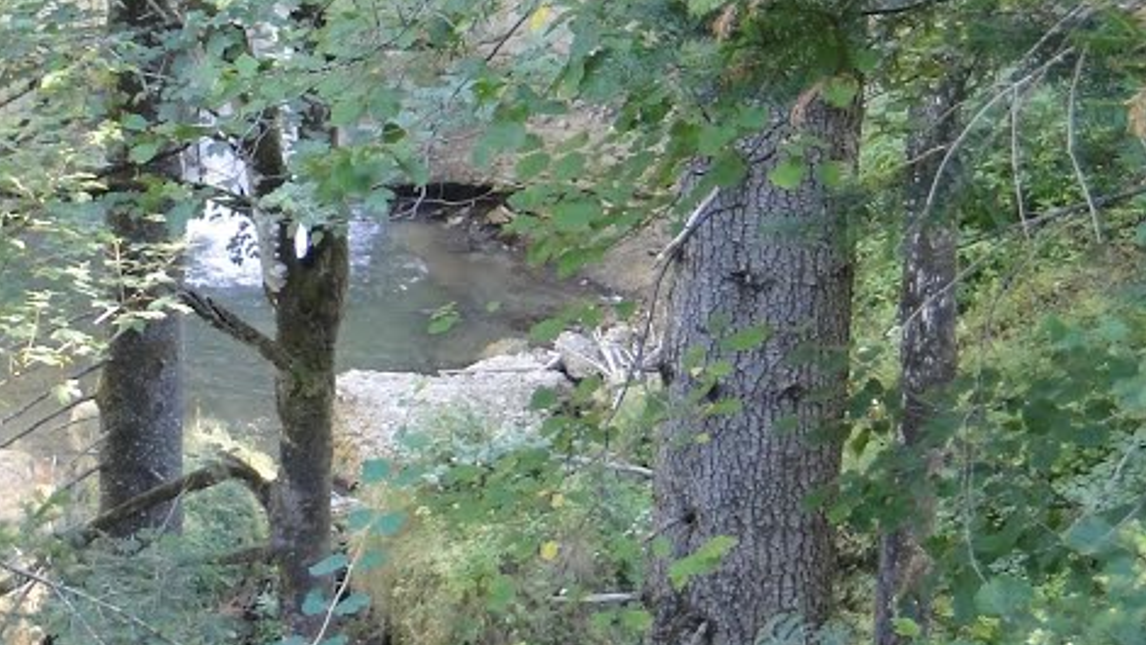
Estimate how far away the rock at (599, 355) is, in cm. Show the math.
Edge pixels: (554, 361), (658, 351)
True span: about 27.0 cm
Span in the image = sqrt((658 - 554)^2 + (361 - 351)^2) = 104 px
Focal length: about 1900 px
Depth = focal length * true span / span in the image = 1900 * 27.0 / 104 = 493.3 cm
